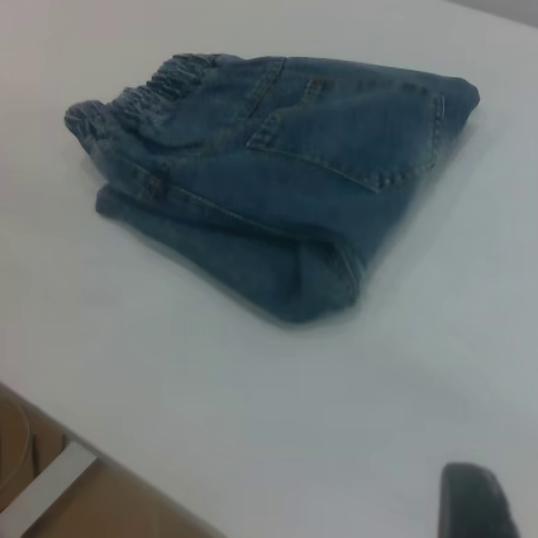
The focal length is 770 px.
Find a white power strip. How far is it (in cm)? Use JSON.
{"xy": [39, 493], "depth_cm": 142.5}
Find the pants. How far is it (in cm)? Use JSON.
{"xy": [299, 163], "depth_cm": 56.5}
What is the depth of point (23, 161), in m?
0.651
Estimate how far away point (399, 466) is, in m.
0.462
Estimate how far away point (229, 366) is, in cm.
51.3
